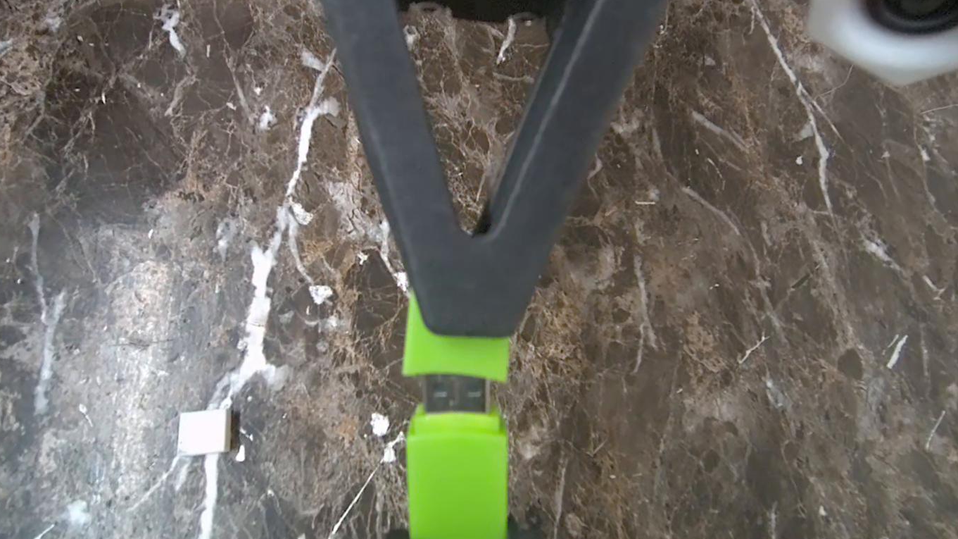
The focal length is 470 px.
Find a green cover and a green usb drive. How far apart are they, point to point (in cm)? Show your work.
Green cover: at (455, 356), depth ≈ 8.1 cm
Green usb drive: at (455, 504), depth ≈ 8.9 cm
Offset in the image plane ≈ 2.7 cm
Depth offset = 8.9 − 8.1 = 0.8 cm
Straight-line distance = √(offset in the image plane² + depth offset²) = √(2.7² + 0.8²) = 2.8 cm
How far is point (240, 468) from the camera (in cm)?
19.7
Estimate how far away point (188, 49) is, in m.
0.249
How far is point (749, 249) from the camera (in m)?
0.276
